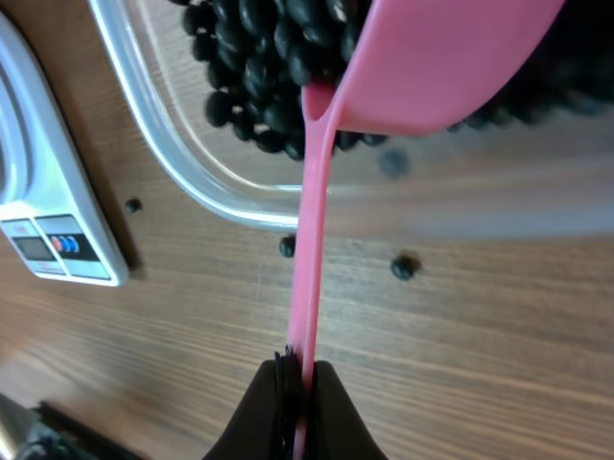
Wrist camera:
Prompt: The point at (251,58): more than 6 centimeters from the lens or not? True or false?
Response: True

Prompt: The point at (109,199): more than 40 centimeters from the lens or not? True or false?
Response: False

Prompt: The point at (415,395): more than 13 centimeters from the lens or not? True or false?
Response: True

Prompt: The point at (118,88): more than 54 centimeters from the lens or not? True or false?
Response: False

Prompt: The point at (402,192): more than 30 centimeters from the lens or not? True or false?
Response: False

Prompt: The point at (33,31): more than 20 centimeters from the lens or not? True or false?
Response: True

